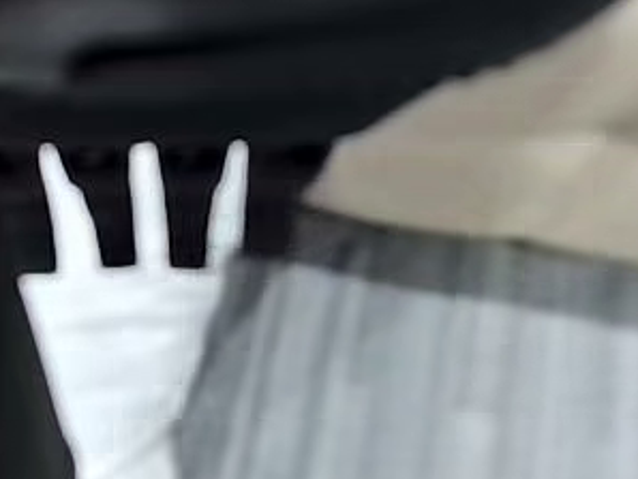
1. Let me know whether the spot at (x=559, y=28) is farther from the camera than 15 cm.
no
2. Compute the depth of the spot at (x=585, y=16) in camera coordinates. (in centimetres) A rough figure will do. Digits only.
7
3. Tell me if the spot at (x=67, y=58) is nearer to the camera than 3 cm.
no
4. Give me the range from the camera to the spot at (x=260, y=125). (in centimetres) A rough figure will do. Digits only.
7
5. What is the depth value of the spot at (x=41, y=176), in centimetres? A rough figure will do. Digits only.
9
6. Ranking the spot at (x=266, y=223) and the spot at (x=170, y=131) by distance from the camera, which comes out farther?
spot at (x=266, y=223)
